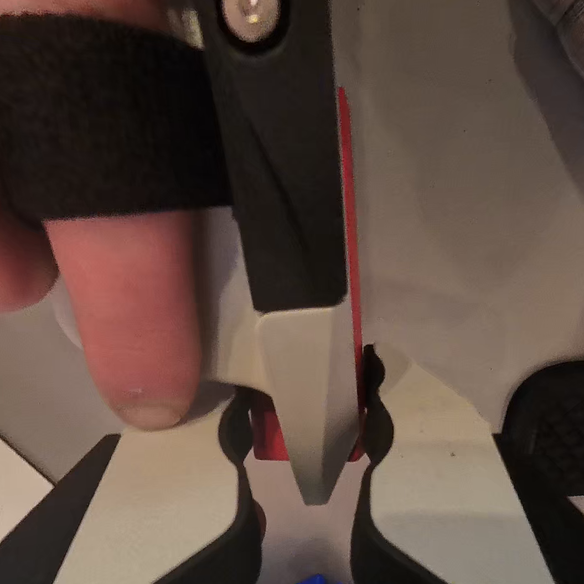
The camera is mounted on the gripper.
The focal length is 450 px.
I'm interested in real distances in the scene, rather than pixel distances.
The vector from point x=94, y=375 to point x=257, y=299 has a length of 0.034 m.
Comparing point x=358, y=313 with point x=503, y=387, the object at greater depth is point x=503, y=387.
The real-world distance between point x=109, y=486 and point x=310, y=356 is approximately 0.043 m.
The distance separating point x=203, y=298 and point x=503, y=387 is roughly 0.350 m.
Point x=94, y=375 has a depth from the camera of 0.079 m.
From where the picture was taken, point x=109, y=486 is about 0.075 m away.
